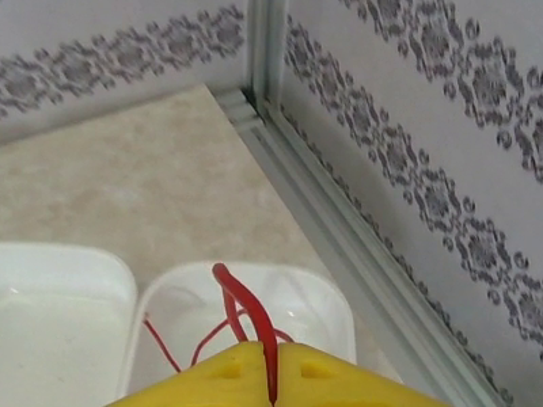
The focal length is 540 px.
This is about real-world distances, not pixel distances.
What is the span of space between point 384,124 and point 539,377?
248 mm

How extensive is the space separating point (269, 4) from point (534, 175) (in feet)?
1.179

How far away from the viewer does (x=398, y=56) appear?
0.446m

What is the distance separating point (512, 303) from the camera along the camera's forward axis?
43.1cm

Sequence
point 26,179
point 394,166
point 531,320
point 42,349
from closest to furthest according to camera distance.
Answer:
point 531,320
point 42,349
point 394,166
point 26,179

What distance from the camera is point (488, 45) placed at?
35.7 cm

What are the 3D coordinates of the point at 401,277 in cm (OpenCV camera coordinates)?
(13.2, 7.5, 55.0)

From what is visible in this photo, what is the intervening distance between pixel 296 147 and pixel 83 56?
0.866 ft

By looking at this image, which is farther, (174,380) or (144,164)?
(144,164)

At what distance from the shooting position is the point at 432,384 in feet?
1.559

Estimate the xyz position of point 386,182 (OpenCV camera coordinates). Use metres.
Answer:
(0.115, -0.021, 0.536)

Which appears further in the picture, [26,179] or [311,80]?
[311,80]

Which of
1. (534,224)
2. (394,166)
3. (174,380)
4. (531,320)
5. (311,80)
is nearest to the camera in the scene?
(174,380)

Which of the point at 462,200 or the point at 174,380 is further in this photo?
the point at 462,200

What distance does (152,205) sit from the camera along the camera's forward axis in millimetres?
547

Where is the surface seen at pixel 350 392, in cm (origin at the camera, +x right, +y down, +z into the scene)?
(1.1, 2.6, 7.5)

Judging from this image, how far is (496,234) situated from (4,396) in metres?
0.404

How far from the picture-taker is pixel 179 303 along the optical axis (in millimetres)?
450

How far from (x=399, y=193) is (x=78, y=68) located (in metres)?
0.364

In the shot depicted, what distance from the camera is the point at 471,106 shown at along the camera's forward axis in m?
0.391

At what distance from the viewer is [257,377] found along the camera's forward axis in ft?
0.257

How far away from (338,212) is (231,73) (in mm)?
229

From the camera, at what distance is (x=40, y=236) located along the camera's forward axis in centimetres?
51.7
